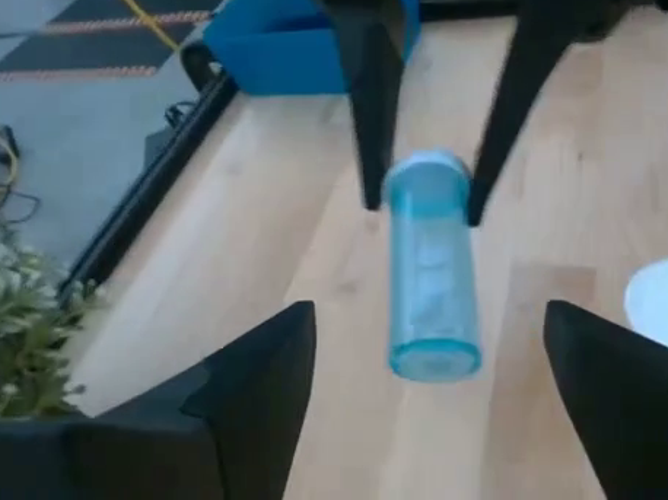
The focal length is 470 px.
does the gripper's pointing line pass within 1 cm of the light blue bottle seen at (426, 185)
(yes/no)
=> No
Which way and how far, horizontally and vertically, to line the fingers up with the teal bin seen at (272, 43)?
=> Left 11.5 cm; up 7.9 cm
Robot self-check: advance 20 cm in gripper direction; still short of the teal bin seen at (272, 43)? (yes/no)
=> Yes
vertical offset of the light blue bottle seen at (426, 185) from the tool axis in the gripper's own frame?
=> Up 2.4 cm
